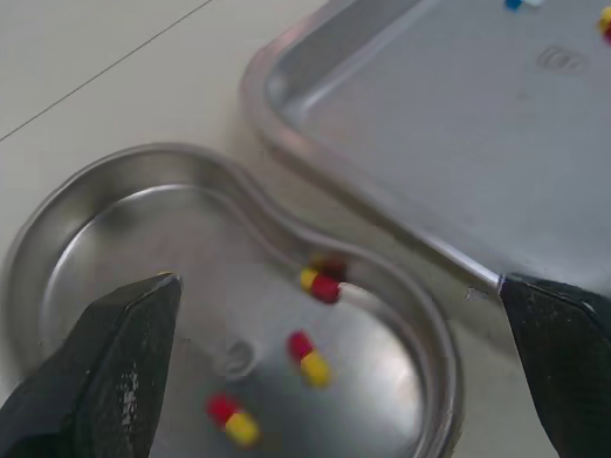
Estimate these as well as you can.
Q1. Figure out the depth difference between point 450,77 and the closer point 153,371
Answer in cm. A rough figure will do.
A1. about 17 cm

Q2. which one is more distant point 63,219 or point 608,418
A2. point 63,219

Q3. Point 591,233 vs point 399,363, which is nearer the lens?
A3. point 399,363

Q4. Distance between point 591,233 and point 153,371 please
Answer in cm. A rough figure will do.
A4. about 18 cm

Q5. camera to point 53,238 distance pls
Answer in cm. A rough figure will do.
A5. about 19 cm

